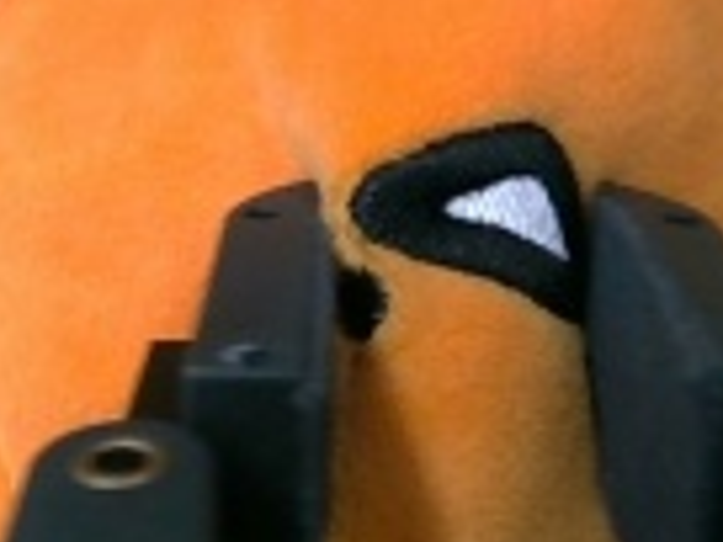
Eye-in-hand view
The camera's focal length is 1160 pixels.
Answer this for the image: point (220, 225) closer to the camera than point (279, 385)?
=> no
how far away is point (459, 257) from the camera in this shot
[cm] Leave out the unit.
=> 9.8
How far is point (279, 385) from point (252, 162) (cm)? Leave out the unit.
=> 3.9
What is the depth value of point (268, 534) (cm)? Leave out the unit.
=> 7.5
depth of point (257, 528)
[cm] Leave out the unit.
=> 7.5
From this vantage point, how far off is point (555, 204) (cm)? Leave out the unit.
=> 10.0
What's the distance to point (252, 162) from the camera position (cm)? Leave out the unit.
=> 10.6
